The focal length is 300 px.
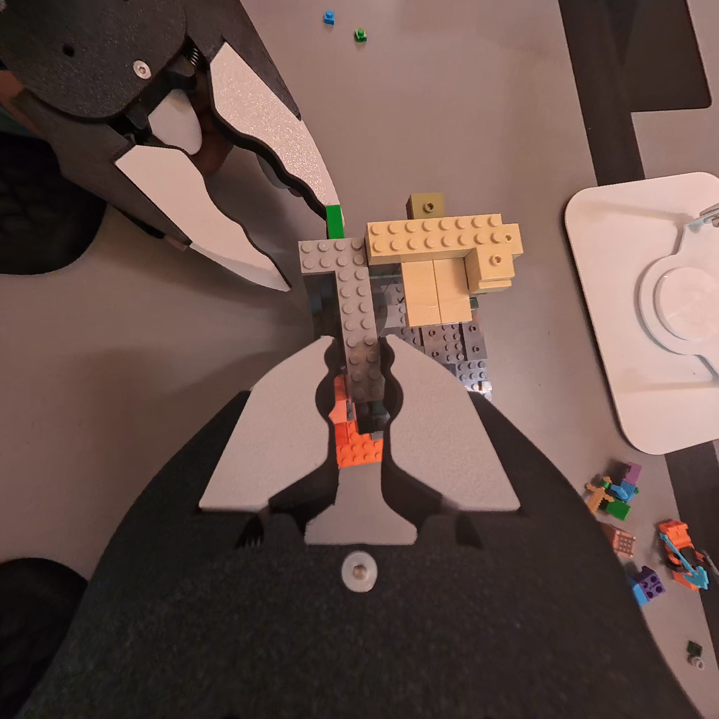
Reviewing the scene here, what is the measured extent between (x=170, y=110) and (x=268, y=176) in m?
0.060

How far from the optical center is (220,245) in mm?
155

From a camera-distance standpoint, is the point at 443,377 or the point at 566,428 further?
the point at 566,428

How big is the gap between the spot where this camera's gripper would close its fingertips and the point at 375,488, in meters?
0.129

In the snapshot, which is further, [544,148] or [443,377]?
[544,148]

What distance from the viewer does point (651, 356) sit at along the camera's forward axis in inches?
9.81

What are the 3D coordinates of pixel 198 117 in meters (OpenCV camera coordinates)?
(-0.086, -0.129, 0.161)

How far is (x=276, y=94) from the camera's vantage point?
0.146m

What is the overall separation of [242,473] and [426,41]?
0.364 meters

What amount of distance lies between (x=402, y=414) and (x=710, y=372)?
32.9 centimetres

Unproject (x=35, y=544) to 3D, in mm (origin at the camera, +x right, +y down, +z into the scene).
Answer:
(-208, 119, 194)

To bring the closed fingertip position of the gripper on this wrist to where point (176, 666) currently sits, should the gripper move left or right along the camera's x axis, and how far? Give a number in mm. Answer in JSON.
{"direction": "left", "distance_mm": 25}

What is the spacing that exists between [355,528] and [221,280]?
0.205 metres

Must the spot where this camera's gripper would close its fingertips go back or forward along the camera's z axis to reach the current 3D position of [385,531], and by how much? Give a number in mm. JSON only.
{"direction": "forward", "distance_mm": 74}

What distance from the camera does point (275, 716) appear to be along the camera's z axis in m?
0.036

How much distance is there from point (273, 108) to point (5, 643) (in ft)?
1.068

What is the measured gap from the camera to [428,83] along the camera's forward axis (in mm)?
256

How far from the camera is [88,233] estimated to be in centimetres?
21.1

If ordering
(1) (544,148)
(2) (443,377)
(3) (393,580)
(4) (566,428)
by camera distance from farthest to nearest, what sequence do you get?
1. (1) (544,148)
2. (4) (566,428)
3. (2) (443,377)
4. (3) (393,580)

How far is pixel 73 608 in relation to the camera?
182 mm

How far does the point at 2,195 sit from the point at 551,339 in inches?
15.70

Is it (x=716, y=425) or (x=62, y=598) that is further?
(x=716, y=425)

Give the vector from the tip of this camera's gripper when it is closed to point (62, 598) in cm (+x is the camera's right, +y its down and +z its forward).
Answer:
(-17.9, 15.3, 3.8)

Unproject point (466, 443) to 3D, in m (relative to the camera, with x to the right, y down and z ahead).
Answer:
(0.027, 0.022, 0.077)

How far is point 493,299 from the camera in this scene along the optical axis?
0.800 feet

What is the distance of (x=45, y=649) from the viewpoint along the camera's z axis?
0.570 ft

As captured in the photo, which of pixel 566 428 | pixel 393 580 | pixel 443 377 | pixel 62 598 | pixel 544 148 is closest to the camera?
pixel 393 580
